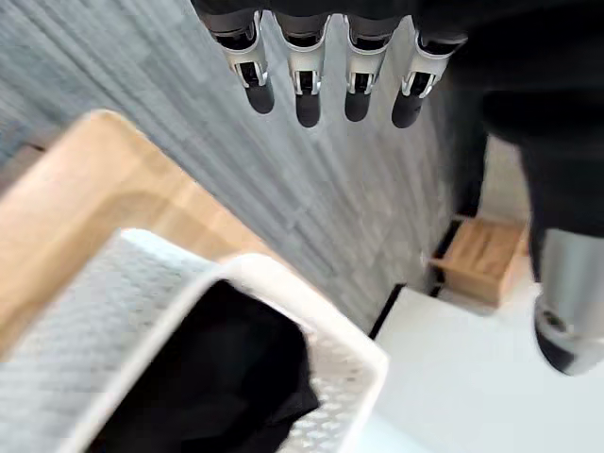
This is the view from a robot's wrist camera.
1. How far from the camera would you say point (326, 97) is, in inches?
about 36.9 inches
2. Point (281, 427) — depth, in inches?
about 7.3 inches
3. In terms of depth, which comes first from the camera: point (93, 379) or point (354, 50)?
point (93, 379)
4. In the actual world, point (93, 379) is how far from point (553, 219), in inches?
about 7.7 inches
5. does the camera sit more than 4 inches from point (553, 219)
yes
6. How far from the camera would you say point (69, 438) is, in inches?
about 3.1 inches
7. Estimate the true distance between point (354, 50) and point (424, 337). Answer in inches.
about 60.0 inches
